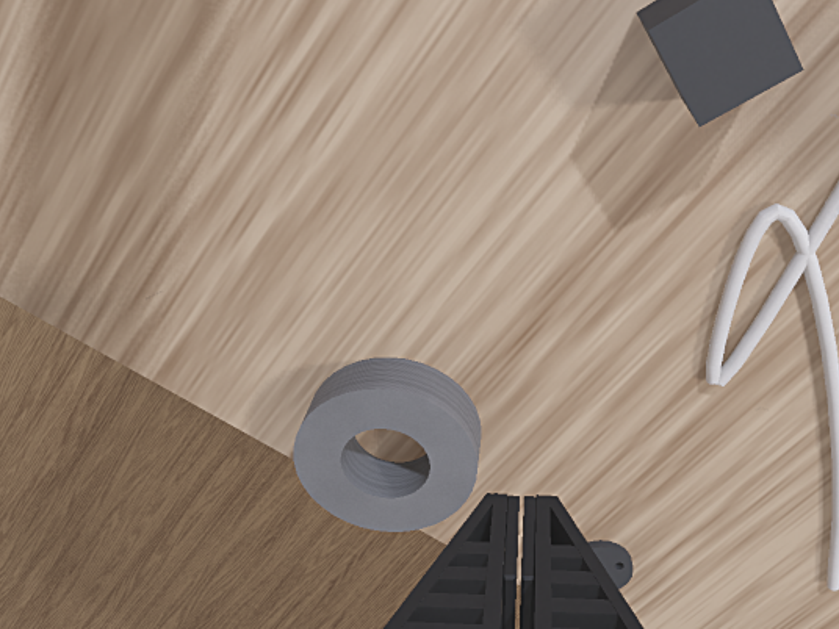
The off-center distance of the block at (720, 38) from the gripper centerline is 1.9 inches right.
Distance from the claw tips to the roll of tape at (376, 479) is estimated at 6.0 inches.
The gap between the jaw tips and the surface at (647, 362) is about 5.3 inches.
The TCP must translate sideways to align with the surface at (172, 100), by 4.3 inches left.
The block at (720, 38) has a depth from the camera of 7.5 inches.
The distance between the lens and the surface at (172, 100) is 9.1 inches.
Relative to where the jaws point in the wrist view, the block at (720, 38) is 3.0 inches up.
